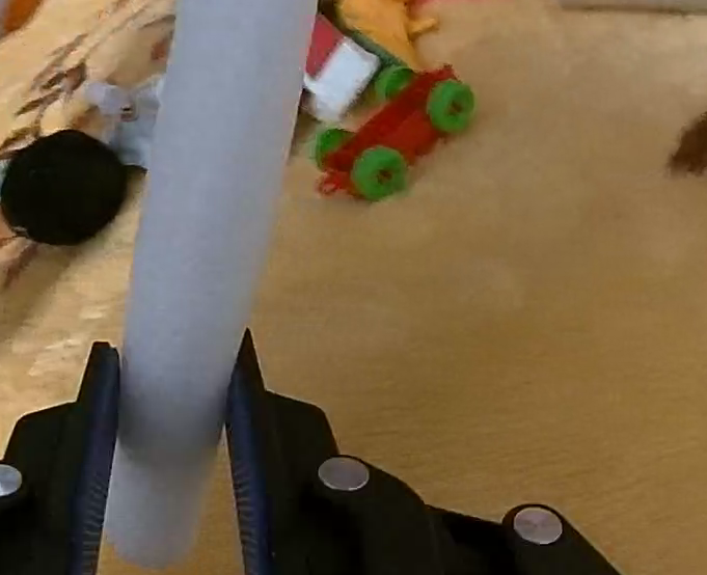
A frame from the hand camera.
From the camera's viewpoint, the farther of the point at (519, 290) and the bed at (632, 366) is the point at (519, 290).
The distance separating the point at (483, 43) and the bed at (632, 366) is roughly 18.0 centimeters.
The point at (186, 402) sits 10.8 centimeters from the camera.
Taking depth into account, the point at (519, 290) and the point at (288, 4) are 11.5 centimeters apart.
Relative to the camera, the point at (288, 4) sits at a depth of 8.2 centimeters.
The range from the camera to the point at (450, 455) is 15.4 centimeters.
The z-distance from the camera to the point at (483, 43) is 27.2 centimeters.
